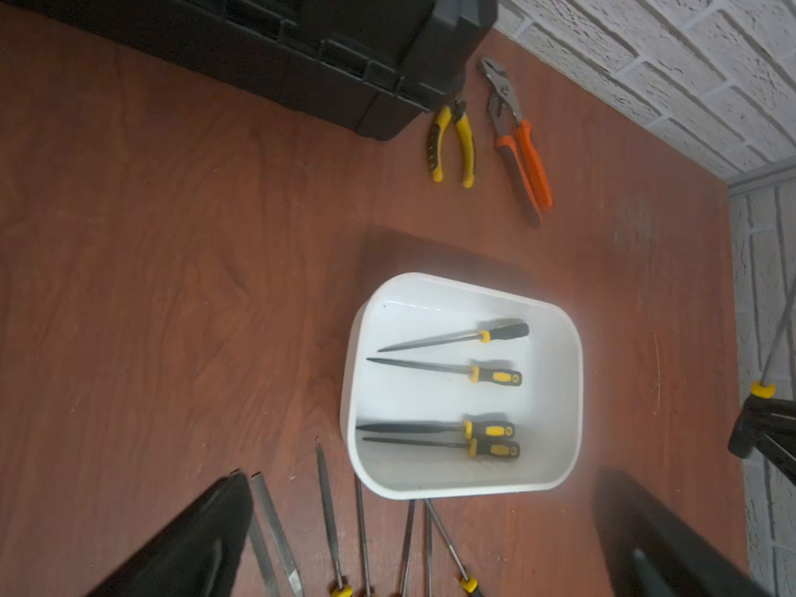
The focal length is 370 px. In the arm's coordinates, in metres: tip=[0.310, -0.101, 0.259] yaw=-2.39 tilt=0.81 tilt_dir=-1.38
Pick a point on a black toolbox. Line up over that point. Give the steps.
Black toolbox: at (342, 23)
Where the gripper would land: (278, 393)
Error right in the image ≈ 0.006 m
Error up in the image ≈ 0.229 m
Image right, in the arm's axes = (cos(yaw), sin(yaw)) = (cos(-2.39), sin(-2.39)) = (-0.731, -0.683)
Image up, in the arm's axes = (-sin(yaw), cos(yaw)) = (0.683, -0.731)
Move = error right * image right + error up * image up = 0.006 * (-0.731, -0.683) + 0.229 * (0.683, -0.731) = (0.152, -0.171) m
Goal = tip + move = (0.310, -0.101) + (0.152, -0.171) = (0.462, -0.272) m
Length of the move = sqrt(0.152^2 + (-0.171)^2) = 0.229 m
Lined up already (within 0.02 m)? 0.229 >= 0.02, so no
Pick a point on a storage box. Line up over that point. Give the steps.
Storage box: at (419, 304)
Where the gripper would land: (278, 393)
Error right in the image ≈ 0.127 m
Error up in the image ≈ 0.074 m
Image right, in the arm's axes = (cos(yaw), sin(yaw)) = (cos(-2.39), sin(-2.39)) = (-0.731, -0.683)
Image up, in the arm's axes = (-sin(yaw), cos(yaw)) = (0.683, -0.731)
Move = error right * image right + error up * image up = 0.127 * (-0.731, -0.683) + 0.074 * (0.683, -0.731) = (-0.042, -0.141) m
Goal = tip + move = (0.310, -0.101) + (-0.042, -0.141) = (0.268, -0.242) m
Length of the move = sqrt((-0.042)^2 + (-0.141)^2) = 0.147 m
Lined up already (within 0.02 m)? 0.147 >= 0.02, so no
